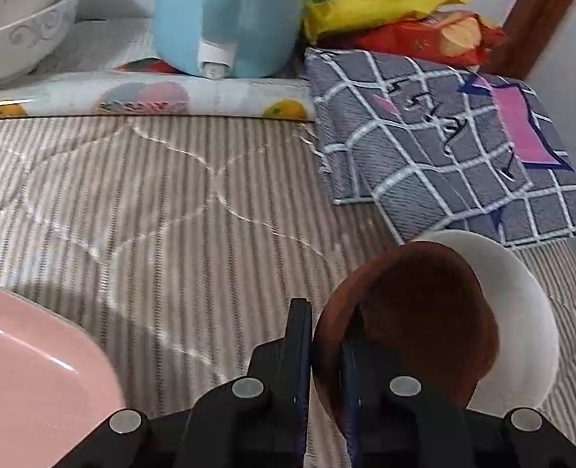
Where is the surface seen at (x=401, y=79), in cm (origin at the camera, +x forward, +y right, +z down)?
(30.1, 9.3, -12.9)

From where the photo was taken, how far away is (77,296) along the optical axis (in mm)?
214

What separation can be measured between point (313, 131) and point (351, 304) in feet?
0.835

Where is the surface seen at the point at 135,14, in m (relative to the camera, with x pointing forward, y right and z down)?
(0.400, -0.192, -0.261)

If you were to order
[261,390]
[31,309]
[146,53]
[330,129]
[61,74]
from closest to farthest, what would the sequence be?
1. [261,390]
2. [31,309]
3. [330,129]
4. [61,74]
5. [146,53]

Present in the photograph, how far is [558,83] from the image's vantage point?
44.1 centimetres

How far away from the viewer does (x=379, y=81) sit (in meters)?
0.300

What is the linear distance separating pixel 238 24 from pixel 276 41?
72 millimetres

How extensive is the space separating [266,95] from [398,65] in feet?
0.376

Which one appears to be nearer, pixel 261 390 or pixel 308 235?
pixel 261 390

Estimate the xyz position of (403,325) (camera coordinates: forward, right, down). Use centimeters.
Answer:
(13.7, 4.2, 3.4)

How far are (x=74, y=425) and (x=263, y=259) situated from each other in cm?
15.6

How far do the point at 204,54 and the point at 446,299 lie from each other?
0.276m

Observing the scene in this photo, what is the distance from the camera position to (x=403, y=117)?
0.978 feet

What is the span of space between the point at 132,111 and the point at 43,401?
0.734 ft

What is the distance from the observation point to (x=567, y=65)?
0.416 m

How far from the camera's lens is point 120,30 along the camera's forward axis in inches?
14.74

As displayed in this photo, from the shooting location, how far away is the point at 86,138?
0.280 metres

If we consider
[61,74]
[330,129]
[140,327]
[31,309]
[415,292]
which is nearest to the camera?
[415,292]

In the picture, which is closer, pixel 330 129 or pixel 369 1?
pixel 330 129

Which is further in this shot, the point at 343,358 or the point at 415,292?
the point at 415,292

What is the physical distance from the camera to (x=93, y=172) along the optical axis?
26.5 cm

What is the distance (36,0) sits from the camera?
245 mm
